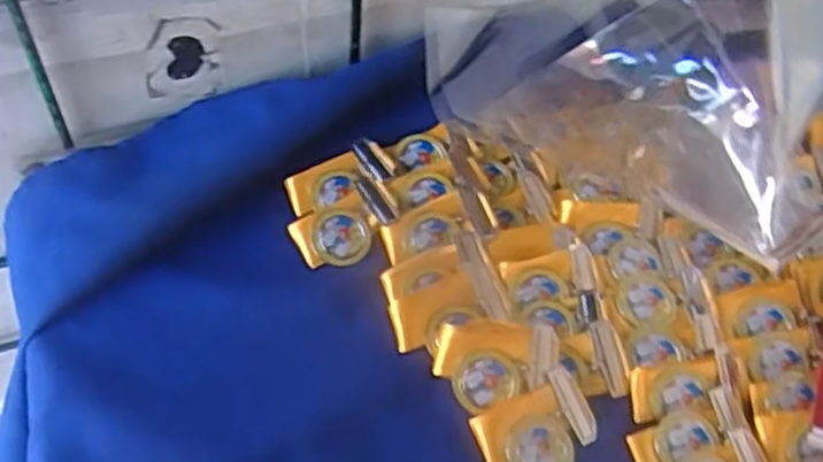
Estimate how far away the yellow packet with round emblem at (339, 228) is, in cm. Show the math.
Opposite edges: (301, 254), (375, 216)
True size: about 5.5 cm
Apparent size = sqrt((375 - 301)^2 + (254 - 216)^2) = 83 px
Focal length: about 810 px
Depth = focal length * true size / apparent size = 810 * 5.5 / 83 = 53.7 cm
